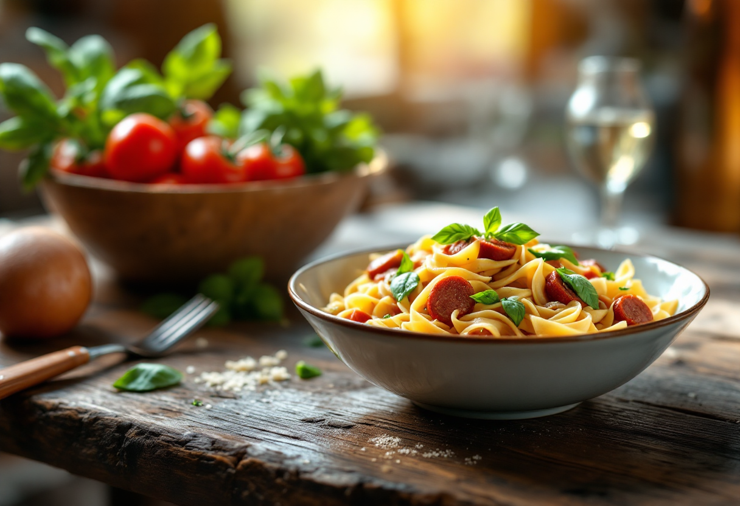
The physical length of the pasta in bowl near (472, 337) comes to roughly two hundred nine millimetres.
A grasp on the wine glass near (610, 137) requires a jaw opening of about seventy-two millimetres.
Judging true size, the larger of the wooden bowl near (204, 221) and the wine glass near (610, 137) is the wooden bowl.
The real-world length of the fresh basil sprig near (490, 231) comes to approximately sixty-one millimetres.
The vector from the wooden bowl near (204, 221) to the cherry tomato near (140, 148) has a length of seventy-four millimetres.
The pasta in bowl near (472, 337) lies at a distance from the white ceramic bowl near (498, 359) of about eighteen millimetres.
